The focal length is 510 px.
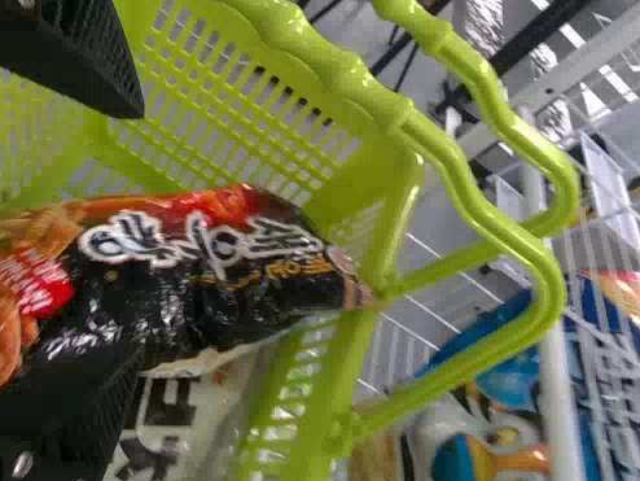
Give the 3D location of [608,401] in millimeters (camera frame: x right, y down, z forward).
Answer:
(200, 112, 349)

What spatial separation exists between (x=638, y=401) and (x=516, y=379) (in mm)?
82

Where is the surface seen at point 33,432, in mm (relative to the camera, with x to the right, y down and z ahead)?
(-58, 39, 105)

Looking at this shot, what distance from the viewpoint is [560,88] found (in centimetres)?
35.4

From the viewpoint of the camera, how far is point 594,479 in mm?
325

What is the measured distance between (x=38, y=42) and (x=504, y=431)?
0.375 m

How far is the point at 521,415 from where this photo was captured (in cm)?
37.4

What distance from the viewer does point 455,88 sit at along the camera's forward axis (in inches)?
102.28

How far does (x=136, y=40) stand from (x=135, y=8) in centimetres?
2.5

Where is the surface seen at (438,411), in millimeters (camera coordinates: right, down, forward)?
(97, 140, 417)

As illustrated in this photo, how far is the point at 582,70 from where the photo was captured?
1.124 ft

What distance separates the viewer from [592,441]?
0.338 m

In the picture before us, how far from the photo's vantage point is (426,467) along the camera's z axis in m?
0.395

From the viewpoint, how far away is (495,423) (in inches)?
15.06

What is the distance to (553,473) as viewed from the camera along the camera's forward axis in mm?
198
